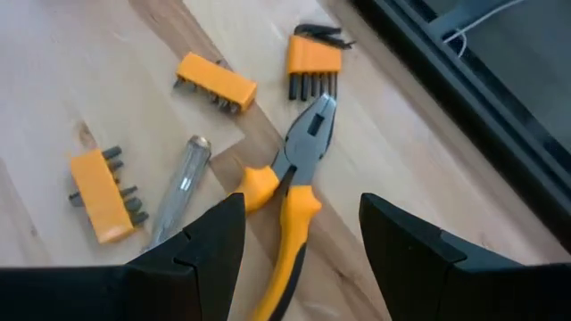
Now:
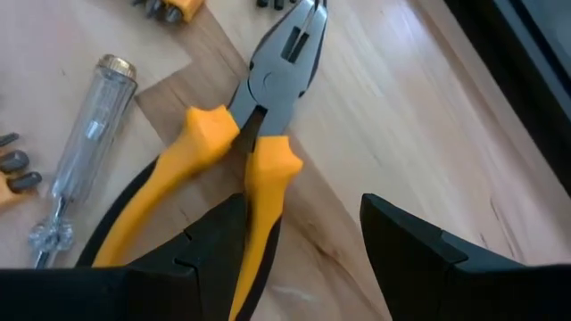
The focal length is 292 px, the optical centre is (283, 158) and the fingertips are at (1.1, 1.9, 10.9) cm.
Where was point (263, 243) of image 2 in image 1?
[291, 262]
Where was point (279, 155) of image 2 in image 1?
[305, 198]
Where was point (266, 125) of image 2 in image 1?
[296, 178]
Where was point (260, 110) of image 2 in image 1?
[292, 168]
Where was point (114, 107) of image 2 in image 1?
[197, 167]
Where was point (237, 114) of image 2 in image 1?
[277, 171]
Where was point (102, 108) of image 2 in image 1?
[190, 167]
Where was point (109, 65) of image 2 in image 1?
[195, 141]
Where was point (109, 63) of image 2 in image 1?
[195, 140]
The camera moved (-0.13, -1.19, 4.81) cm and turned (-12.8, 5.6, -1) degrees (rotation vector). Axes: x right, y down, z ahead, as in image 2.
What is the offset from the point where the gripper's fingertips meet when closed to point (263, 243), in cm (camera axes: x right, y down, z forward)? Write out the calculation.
Same point in image 1: (291, 262)
Lens distortion: small
With the camera's turn undone = (291, 262) rotated by (12.8, -5.6, 1) degrees = (261, 193)
Shift in y = 193 - 243 = -50 px
Pixels from centre = 193 - 158 = 35 px
Depth = (focal length × move down - pixels from centre × move ahead) / shift = (292 × (-1.19) - 35 × 4.81) / (-50) = (-347.48 - 168.35) / (-50) = -515.83 / (-50) = 10.3 cm
Right of the camera = (x - centre x) × depth / focal length = (263 - 283) × 10.3 / 292 = -0.7 cm
Down from the camera = (y - centre y) × depth / focal length = (243 - 158) × 10.3 / 292 = 3.0 cm
From the fingertips = (right, down, depth) - fingertips = (-0.7, 3.0, 10.3) - (1.1, 1.9, 10.9) = (-1.8, 1.1, -0.6) cm
If I closed now, would that point be between the fingertips? yes
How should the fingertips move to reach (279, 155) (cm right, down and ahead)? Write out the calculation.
Same point in image 1: (305, 198)
Lens distortion: small
With the camera's turn undone = (305, 198) rotated by (12.8, -5.6, 1) degrees = (276, 133)
Shift in y = 133 - 155 = -22 px
Pixels from centre = 133 - 158 = -25 px
Depth = (focal length × move down - pixels from centre × move ahead) / shift = (292 × (-1.19) - (-25) × 4.81) / (-22) = (-347.48 - (-120.25)) / (-22) = -227.23 / (-22) = 10.3 cm
Right of the camera = (x - centre x) × depth / focal length = (279 - 283) × 10.3 / 292 = -0.1 cm
Down from the camera = (y - centre y) × depth / focal length = (155 - 158) × 10.3 / 292 = -0.1 cm
From the fingertips = (right, down, depth) - fingertips = (-0.1, -0.1, 10.3) - (1.1, 1.9, 10.9) = (-1.2, -2.0, -0.6) cm
If I closed now, would that point be between the fingertips? no
